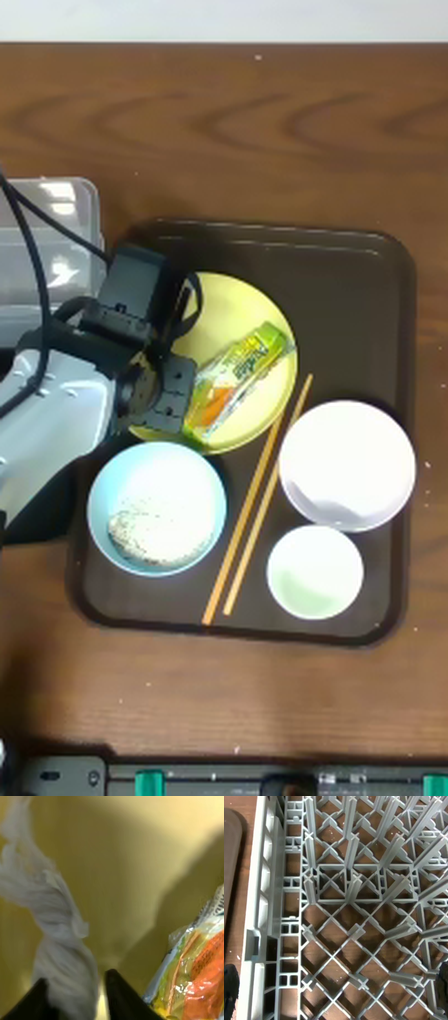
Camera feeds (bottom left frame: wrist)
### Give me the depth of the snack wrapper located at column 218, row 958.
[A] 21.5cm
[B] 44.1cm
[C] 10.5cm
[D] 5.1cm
[C] 10.5cm

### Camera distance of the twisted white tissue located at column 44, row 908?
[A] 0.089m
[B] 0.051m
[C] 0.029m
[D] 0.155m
[A] 0.089m

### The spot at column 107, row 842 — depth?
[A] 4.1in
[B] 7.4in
[A] 4.1in

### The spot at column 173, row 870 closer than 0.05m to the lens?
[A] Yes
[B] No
[B] No

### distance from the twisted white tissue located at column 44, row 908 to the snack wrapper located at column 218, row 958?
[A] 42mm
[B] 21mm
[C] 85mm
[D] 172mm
[C] 85mm

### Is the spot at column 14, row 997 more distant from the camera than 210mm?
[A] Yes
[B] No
[B] No

